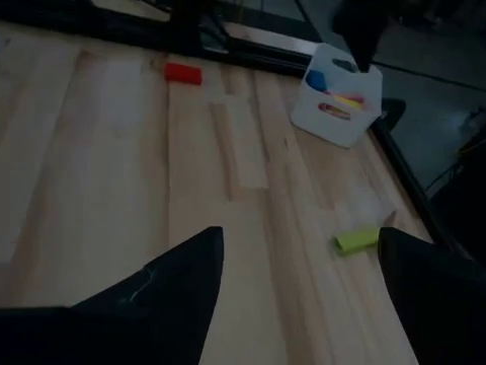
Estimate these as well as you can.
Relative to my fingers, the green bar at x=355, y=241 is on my right.
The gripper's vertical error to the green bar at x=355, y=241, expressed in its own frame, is 16.6 centimeters down.
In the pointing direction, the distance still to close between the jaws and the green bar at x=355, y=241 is 28.0 centimeters.
